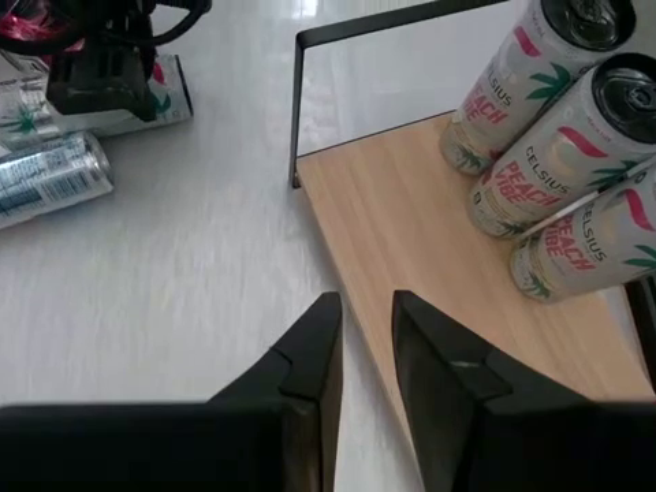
Prompt: I want to know how far point (274,174) is from the camera. Give it in cm.
Response: 41.1 centimetres.

Prompt: I want to know how far point (183,376) is from the camera. Give it in cm.
Response: 35.1 centimetres.

Prompt: I want to know how far point (178,231) is from the camera. Give it in cm.
Response: 38.5 centimetres.

Prompt: I want to know how far point (409,451) is from the camera. Give it in cm.
Response: 34.9 centimetres.

Prompt: I want to know how far point (89,230) is from the camera. Give it in cm.
Response: 37.7 centimetres.

